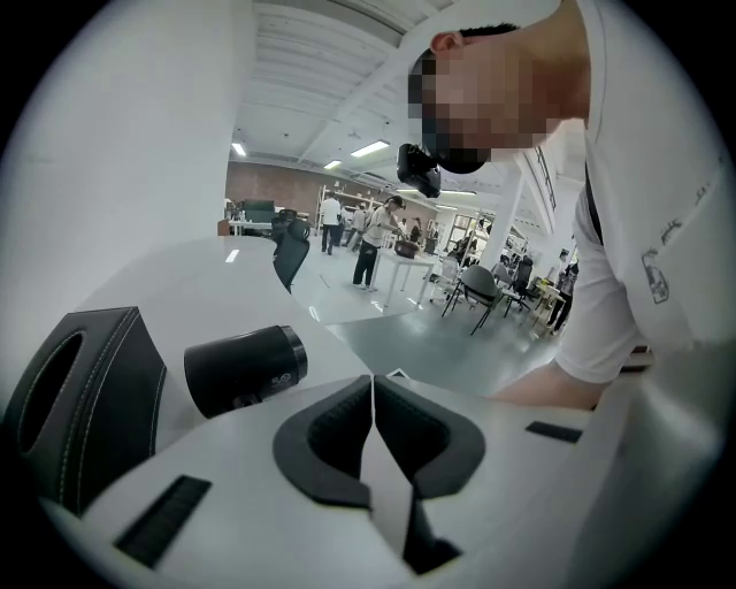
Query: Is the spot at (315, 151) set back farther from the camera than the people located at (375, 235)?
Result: Yes
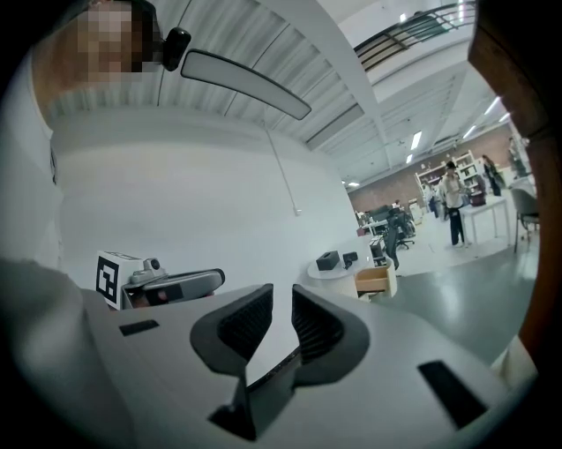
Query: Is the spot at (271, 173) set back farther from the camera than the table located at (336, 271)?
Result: Yes
